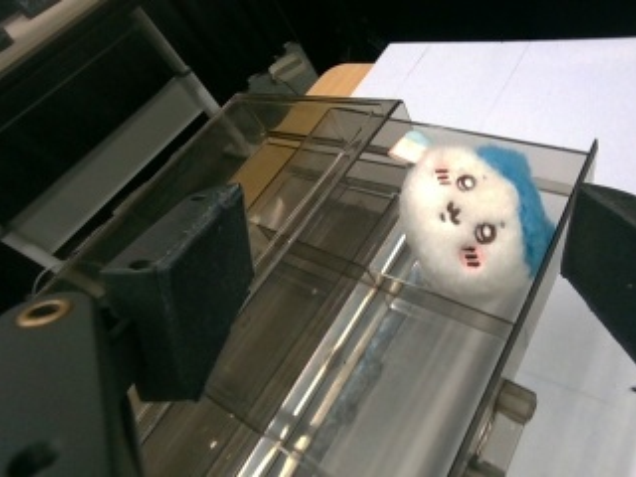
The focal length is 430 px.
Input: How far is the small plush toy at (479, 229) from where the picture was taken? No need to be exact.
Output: 15 cm.
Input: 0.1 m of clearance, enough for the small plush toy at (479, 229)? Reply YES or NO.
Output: YES.
